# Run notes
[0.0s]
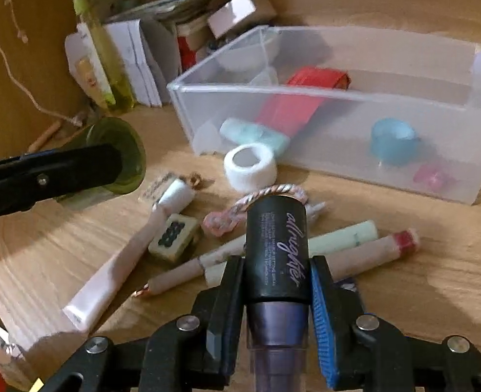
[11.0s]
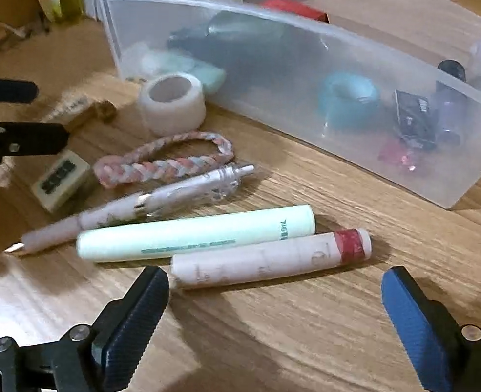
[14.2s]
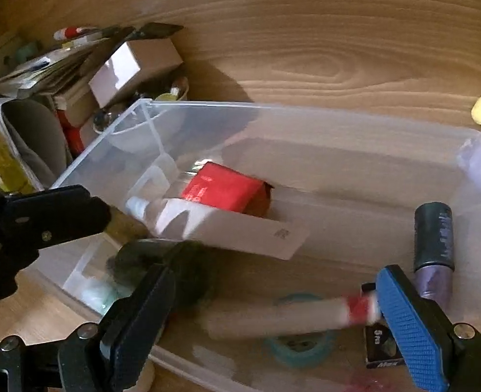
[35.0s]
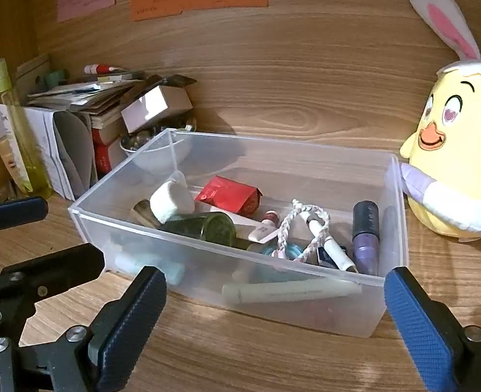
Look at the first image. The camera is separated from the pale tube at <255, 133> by 24 centimetres.
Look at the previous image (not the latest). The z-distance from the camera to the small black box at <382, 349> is 13 centimetres.
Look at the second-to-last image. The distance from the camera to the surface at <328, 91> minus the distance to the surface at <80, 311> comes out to 16 centimetres.
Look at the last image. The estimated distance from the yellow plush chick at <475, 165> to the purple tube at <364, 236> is 12 centimetres.
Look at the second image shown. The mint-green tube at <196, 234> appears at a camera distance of 13 centimetres.
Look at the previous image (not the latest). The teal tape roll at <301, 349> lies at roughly 14 centimetres from the camera.
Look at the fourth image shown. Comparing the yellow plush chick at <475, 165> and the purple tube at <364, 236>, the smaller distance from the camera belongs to the yellow plush chick.
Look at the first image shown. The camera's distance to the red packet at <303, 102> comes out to 19 centimetres.
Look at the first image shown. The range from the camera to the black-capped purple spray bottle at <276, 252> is 11 centimetres.
